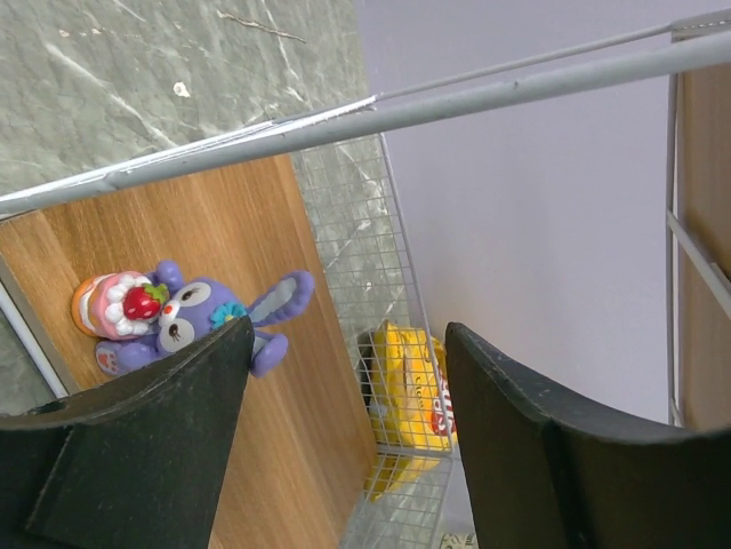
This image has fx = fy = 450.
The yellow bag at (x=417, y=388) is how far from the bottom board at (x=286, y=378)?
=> Approximately 18.9 centimeters.
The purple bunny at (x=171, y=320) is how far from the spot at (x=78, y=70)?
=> Approximately 12.1 centimeters.
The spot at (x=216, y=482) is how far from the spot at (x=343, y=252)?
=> Approximately 28.9 centimeters.
